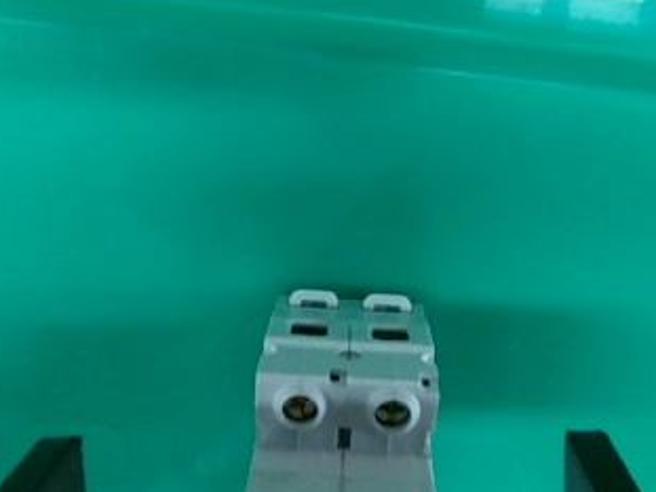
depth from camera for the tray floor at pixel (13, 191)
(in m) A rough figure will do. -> 0.19 m.
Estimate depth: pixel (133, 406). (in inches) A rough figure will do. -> 8 in.
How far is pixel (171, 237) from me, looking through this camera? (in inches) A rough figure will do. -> 8 in.
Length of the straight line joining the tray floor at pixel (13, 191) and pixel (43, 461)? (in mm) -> 74 mm.
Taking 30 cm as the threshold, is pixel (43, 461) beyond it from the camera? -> No.
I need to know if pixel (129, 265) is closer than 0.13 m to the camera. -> No.
